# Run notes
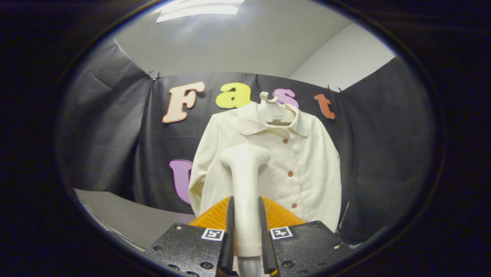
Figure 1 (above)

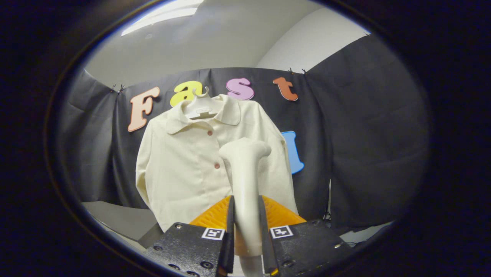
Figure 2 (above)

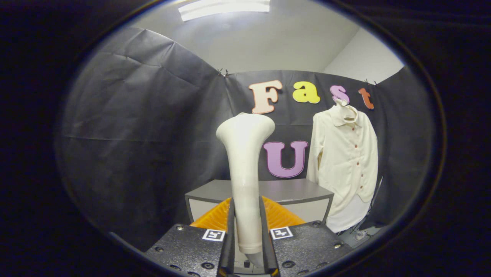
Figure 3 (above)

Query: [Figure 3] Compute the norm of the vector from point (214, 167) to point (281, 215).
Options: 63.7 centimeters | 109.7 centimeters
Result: 63.7 centimeters
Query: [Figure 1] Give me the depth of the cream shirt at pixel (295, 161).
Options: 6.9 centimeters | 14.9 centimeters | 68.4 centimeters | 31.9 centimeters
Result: 31.9 centimeters
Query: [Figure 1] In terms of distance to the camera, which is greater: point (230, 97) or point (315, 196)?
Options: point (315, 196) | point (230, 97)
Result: point (230, 97)
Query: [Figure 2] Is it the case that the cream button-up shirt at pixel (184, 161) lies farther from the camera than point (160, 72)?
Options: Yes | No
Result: No
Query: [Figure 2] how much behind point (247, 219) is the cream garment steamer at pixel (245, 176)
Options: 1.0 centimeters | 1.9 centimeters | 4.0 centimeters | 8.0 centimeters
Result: 4.0 centimeters
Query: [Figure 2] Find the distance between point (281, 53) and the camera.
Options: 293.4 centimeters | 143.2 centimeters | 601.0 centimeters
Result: 143.2 centimeters
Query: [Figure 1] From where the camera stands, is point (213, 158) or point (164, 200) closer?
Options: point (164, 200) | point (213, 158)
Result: point (213, 158)
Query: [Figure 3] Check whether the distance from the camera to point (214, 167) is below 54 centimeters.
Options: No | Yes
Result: No
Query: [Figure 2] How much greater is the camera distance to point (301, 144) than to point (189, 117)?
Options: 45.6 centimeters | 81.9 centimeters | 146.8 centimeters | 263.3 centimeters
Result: 45.6 centimeters
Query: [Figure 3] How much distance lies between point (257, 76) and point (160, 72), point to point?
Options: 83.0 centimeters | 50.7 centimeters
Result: 83.0 centimeters
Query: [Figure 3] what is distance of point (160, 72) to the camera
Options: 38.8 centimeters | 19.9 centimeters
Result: 38.8 centimeters
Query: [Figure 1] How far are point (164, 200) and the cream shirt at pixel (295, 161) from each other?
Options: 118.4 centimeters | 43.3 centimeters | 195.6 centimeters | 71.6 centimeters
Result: 71.6 centimeters
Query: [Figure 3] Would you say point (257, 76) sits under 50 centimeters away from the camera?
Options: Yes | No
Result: No
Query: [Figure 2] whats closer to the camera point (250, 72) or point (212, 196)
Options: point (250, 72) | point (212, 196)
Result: point (212, 196)
